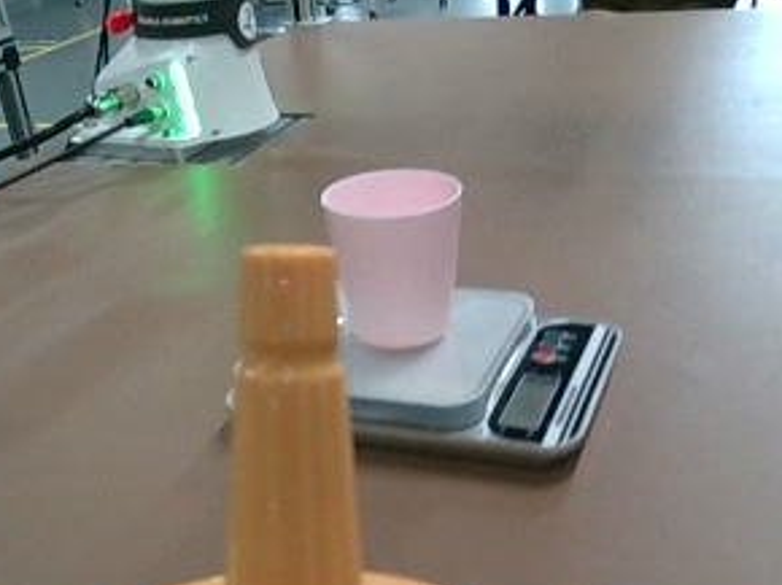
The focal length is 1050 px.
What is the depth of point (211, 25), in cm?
106.2
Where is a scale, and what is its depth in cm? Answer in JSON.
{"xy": [508, 389], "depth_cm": 57.5}
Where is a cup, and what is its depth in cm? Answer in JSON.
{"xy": [392, 222], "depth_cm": 53.4}
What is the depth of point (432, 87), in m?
1.28
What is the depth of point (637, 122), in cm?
108.4
